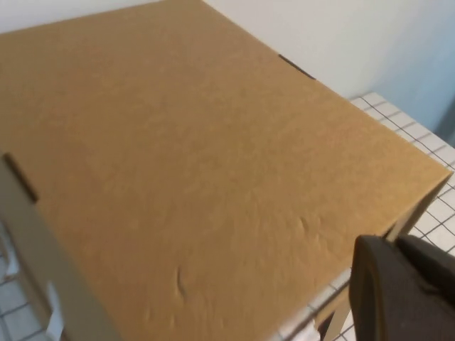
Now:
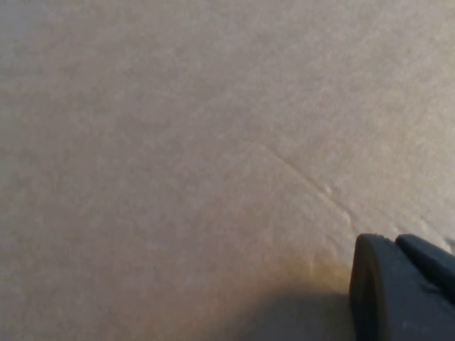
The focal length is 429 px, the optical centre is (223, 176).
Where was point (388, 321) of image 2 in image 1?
on the gripper
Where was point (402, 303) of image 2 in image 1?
on the gripper
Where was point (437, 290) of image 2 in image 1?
on the gripper
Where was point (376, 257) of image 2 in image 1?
on the gripper
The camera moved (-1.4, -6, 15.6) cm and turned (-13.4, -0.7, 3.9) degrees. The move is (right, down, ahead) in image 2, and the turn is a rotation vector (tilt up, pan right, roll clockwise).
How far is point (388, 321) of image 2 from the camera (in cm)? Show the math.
Match in image 1: it moves with the camera, so can't triangulate
Estimated depth ≈ 7.7 cm
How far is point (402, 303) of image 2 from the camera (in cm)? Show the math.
Match in image 1: it moves with the camera, so can't triangulate
Estimated depth ≈ 8.3 cm
